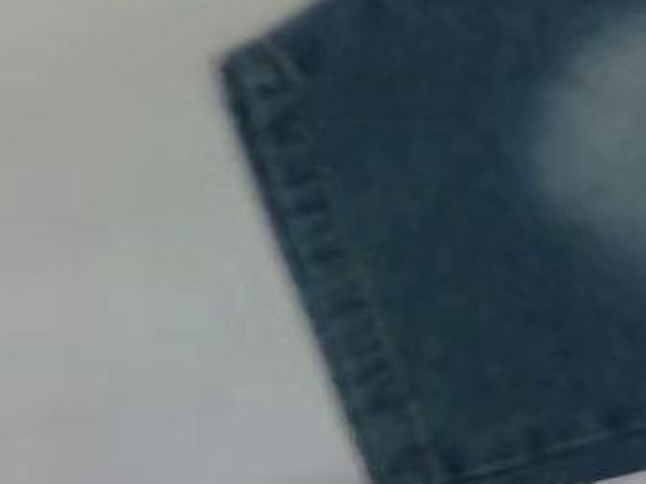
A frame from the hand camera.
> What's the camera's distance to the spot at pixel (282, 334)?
Approximately 41.9 cm.
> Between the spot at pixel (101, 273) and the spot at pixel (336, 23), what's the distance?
Approximately 12.8 cm.
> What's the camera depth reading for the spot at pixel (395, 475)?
Approximately 39.1 cm.
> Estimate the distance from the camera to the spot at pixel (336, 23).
Approximately 44.5 cm.
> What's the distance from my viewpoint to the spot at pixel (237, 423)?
Approximately 41.2 cm.
